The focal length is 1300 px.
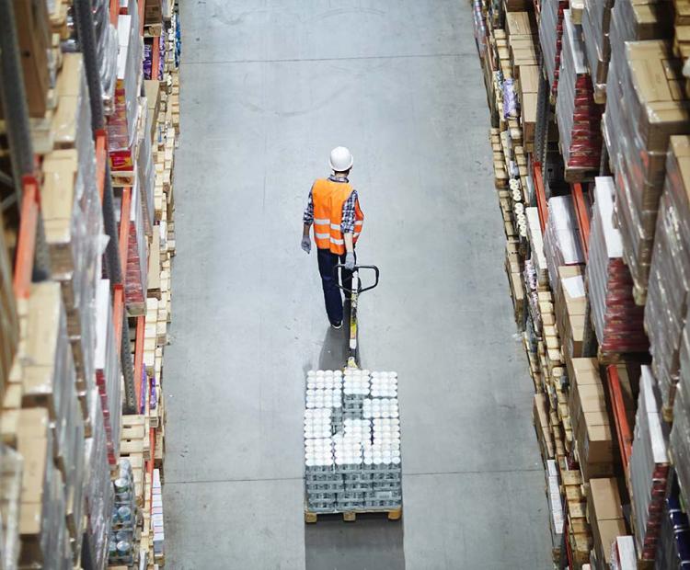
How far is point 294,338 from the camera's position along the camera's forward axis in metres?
12.6

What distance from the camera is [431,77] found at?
15664mm

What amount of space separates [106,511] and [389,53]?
9.02m

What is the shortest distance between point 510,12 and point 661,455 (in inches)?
276

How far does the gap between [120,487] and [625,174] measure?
4007mm

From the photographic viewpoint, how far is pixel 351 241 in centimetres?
1185

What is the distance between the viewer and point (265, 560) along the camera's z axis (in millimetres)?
10859

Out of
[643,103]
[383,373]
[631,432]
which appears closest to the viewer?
[643,103]

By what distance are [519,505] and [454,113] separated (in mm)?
5497

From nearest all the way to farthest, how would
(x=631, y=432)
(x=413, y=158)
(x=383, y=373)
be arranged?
(x=631, y=432), (x=383, y=373), (x=413, y=158)

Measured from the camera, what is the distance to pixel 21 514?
567cm

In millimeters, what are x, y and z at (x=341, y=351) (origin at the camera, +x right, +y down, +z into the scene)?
(-31, 638, 12477)

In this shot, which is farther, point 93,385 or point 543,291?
point 543,291

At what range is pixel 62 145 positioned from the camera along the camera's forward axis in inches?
281

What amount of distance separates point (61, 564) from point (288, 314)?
6436 mm

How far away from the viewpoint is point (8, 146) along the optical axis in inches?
266

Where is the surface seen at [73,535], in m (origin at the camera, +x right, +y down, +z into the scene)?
(-1.46, 1.34, 6.98)

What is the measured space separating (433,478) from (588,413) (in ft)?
7.44

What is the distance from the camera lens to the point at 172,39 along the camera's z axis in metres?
15.1

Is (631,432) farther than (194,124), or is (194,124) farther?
(194,124)

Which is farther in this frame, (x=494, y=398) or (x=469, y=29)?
(x=469, y=29)

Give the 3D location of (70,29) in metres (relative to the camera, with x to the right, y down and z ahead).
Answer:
(-1.90, -1.77, 9.03)

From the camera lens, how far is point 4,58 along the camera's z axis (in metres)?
6.27
